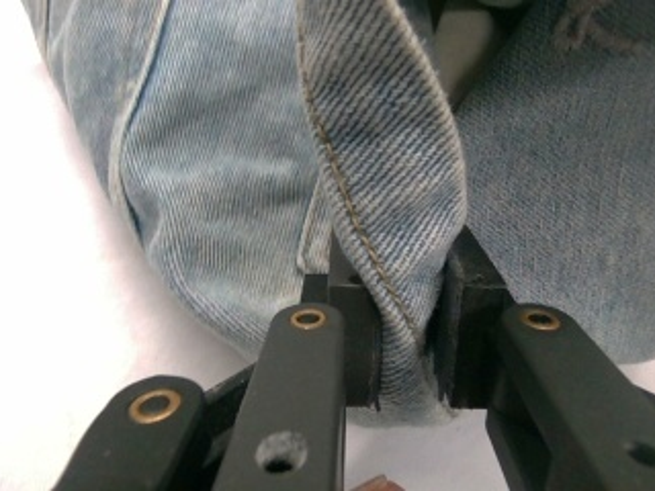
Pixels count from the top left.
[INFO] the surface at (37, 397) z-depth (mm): 119
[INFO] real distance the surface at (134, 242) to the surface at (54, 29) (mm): 125
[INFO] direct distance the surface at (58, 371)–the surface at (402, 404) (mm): 94
